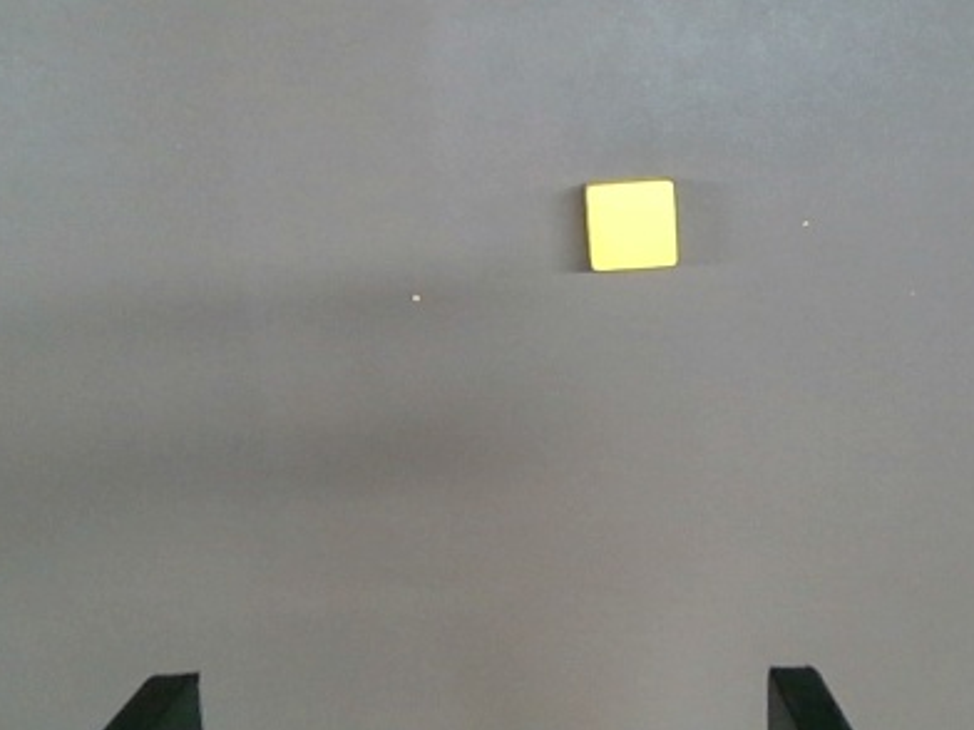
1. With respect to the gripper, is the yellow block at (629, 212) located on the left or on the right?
right
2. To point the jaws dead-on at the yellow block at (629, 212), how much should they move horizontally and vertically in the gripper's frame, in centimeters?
right 6.0; up 8.7
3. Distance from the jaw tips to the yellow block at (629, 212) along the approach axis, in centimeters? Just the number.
40.4
